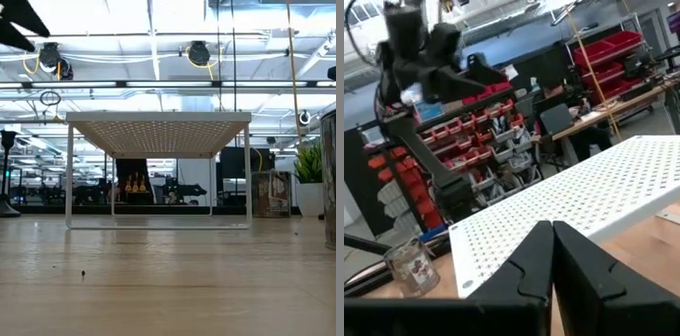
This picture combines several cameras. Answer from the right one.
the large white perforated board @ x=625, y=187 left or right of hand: right
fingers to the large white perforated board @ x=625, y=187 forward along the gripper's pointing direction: 0.203 meters
